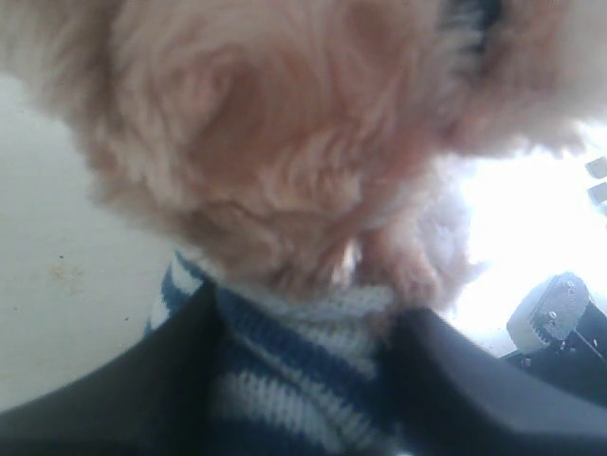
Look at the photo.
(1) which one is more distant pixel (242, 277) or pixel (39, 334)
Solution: Pixel (39, 334).
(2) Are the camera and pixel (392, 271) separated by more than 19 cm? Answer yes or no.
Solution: No.
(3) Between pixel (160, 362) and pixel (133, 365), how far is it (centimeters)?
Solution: 0.4 cm.
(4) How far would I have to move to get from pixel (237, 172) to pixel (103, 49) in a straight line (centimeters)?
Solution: 3.1 cm.
